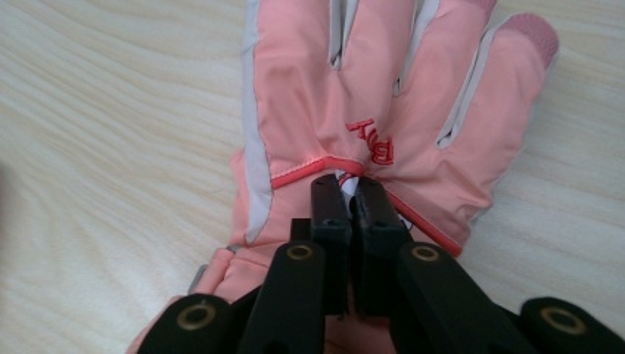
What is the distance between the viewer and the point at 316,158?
108 mm

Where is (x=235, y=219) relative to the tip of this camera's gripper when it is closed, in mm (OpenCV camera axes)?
(-40, 11, 17)

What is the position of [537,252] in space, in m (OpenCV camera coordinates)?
(0.081, 0.028, 0.115)

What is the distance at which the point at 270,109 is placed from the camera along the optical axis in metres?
0.107

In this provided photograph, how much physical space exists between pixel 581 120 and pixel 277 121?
0.386ft

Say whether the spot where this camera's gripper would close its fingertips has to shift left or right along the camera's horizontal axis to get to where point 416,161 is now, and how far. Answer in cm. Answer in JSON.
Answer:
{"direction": "right", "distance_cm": 2.7}

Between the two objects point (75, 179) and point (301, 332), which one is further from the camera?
point (75, 179)

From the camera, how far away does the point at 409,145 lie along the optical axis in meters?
0.110

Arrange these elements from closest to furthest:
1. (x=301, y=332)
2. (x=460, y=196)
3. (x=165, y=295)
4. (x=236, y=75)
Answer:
(x=301, y=332), (x=460, y=196), (x=165, y=295), (x=236, y=75)

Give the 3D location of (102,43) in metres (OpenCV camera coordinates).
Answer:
(-0.120, -0.076, 0.182)

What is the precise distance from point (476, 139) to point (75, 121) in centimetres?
19.2

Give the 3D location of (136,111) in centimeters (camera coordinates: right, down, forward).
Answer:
(-9.1, -3.4, 16.5)

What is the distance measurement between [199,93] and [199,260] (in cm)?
8.2

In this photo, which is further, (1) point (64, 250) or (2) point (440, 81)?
(1) point (64, 250)

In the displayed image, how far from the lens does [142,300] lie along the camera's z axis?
0.453 ft

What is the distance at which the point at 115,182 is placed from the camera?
0.156 metres

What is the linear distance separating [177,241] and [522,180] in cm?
14.4

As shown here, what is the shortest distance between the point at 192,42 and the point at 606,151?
0.630ft

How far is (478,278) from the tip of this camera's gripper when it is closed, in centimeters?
6.1

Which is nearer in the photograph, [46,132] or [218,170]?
[218,170]

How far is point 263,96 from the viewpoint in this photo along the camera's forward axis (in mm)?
107

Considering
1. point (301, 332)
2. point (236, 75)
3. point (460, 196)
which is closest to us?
point (301, 332)

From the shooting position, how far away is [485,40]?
4.18 inches

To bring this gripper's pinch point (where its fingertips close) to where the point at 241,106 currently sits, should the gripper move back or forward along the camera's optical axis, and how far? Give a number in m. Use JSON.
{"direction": "forward", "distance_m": 0.043}

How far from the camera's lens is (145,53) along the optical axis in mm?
174

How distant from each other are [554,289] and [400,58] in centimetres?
9.8

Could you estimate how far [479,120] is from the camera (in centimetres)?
10.1
